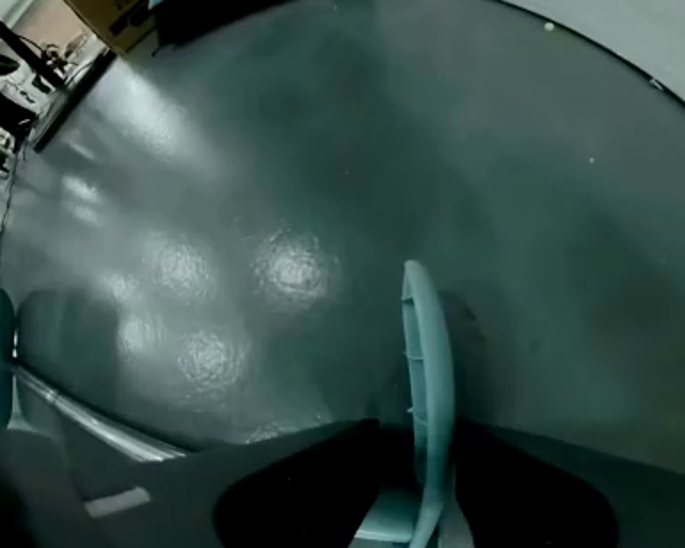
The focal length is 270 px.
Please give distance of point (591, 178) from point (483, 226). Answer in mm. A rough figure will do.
74mm.
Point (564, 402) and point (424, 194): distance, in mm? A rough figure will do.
130mm.
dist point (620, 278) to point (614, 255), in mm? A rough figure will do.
13mm.
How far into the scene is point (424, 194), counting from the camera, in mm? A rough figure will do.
133mm.
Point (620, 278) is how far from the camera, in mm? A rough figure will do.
91mm.
